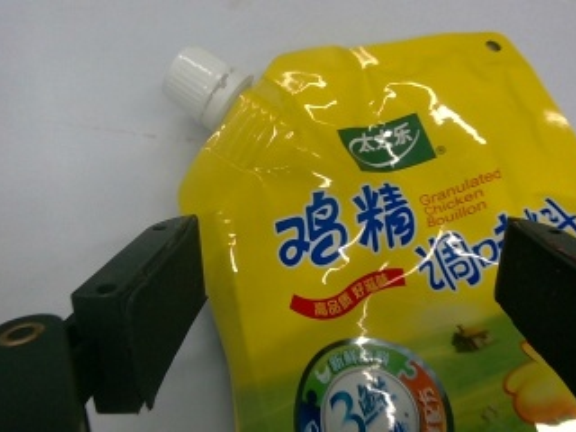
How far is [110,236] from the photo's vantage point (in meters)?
0.128

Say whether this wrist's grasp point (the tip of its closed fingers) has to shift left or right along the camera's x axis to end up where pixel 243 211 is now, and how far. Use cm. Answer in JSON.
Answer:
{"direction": "left", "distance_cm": 3.0}

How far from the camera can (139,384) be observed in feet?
0.219

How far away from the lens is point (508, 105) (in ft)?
0.487

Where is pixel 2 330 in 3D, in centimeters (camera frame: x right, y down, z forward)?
(-4.4, 1.8, 6.3)

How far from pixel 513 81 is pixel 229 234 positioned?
0.430 feet

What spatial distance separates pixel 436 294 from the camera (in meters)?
0.118

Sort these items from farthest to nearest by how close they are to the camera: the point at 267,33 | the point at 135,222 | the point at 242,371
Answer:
the point at 267,33, the point at 135,222, the point at 242,371

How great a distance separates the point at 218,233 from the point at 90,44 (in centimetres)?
10.0

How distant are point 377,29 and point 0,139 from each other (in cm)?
15.0

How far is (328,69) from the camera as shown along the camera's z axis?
144mm

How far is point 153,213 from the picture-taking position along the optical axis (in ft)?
0.433

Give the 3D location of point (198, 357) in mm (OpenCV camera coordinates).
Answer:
(-26, 41, 116)

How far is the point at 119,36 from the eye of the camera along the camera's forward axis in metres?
0.158

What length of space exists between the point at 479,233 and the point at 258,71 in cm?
10.3

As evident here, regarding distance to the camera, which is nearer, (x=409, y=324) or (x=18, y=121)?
(x=409, y=324)

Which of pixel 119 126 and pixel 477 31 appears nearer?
pixel 119 126

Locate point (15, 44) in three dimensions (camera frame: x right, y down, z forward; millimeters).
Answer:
(-103, -65, 154)

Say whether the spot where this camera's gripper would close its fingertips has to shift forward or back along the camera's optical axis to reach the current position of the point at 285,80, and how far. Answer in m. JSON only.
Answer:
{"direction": "forward", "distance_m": 0.026}

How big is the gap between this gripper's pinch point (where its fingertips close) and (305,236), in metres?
0.013

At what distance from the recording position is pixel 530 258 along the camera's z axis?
81 millimetres

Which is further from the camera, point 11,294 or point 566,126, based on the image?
point 566,126

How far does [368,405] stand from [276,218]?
5.8 cm

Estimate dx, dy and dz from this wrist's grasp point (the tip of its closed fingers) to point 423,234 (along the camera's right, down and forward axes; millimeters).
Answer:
(28, -1, 13)

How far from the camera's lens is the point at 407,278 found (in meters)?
0.119

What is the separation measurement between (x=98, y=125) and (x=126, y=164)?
2.0 cm

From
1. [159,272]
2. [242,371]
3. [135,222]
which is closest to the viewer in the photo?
[159,272]
